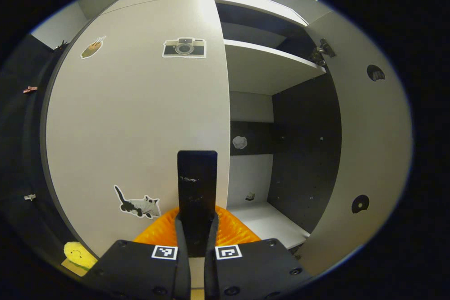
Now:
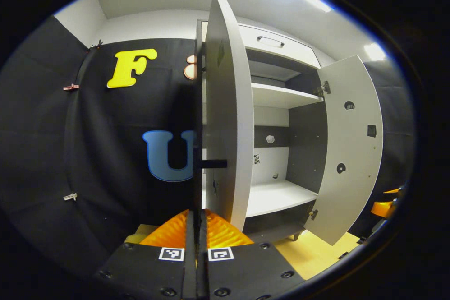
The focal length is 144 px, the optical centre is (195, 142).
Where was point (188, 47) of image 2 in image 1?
hidden
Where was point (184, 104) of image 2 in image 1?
hidden
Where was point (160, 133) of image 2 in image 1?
hidden
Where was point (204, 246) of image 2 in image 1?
on the gripper
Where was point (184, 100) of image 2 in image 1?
hidden
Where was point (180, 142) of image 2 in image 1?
hidden
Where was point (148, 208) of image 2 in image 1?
hidden
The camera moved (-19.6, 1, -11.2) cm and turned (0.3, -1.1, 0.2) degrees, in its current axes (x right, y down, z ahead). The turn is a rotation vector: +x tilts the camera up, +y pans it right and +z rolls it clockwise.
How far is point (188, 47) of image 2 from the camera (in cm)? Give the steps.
Match in image 1: hidden, so can't triangulate
Estimated depth ≈ 62.0 cm
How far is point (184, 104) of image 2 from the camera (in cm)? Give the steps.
Match in image 1: hidden, so can't triangulate
Estimated depth ≈ 62.6 cm
